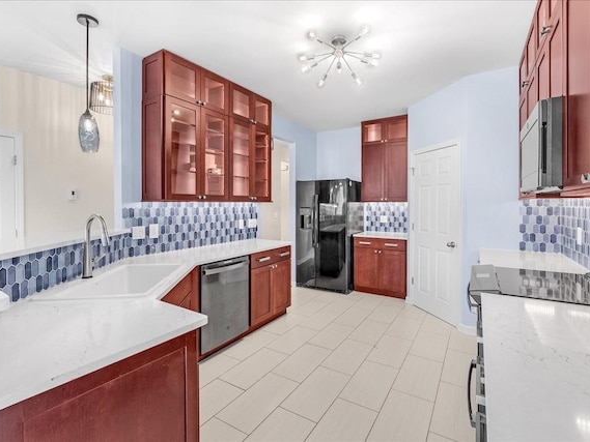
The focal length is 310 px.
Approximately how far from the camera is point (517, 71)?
118 inches

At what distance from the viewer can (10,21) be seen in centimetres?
224

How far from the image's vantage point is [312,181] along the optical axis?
15.6 ft

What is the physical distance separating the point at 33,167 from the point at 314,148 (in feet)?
12.9

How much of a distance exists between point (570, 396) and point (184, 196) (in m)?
2.73

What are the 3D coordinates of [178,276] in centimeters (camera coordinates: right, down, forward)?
(-79, 38, 210)

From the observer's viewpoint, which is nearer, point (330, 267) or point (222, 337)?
point (222, 337)

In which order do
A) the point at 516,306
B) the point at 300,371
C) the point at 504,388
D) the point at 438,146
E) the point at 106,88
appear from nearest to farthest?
1. the point at 504,388
2. the point at 516,306
3. the point at 300,371
4. the point at 106,88
5. the point at 438,146

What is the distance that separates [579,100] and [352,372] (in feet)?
7.34

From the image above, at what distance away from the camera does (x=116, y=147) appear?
2.66 m

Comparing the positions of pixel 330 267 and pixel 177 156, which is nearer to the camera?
pixel 177 156

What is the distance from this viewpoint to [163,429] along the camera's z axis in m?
1.18

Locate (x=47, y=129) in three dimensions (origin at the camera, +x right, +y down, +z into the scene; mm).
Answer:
(-2682, -989, 3331)

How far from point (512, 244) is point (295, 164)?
3122 mm

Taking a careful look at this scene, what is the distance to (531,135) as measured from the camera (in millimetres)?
1608

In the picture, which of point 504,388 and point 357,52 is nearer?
point 504,388

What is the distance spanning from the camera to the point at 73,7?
2101 mm

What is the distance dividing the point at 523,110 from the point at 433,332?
7.38ft

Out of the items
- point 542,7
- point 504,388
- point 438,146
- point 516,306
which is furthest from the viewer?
point 438,146

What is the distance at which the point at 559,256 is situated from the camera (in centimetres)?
275

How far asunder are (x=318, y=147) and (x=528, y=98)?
11.8ft

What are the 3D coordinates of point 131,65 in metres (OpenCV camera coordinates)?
(-1.43, -1.36, 2.70)

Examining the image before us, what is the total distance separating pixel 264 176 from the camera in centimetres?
386
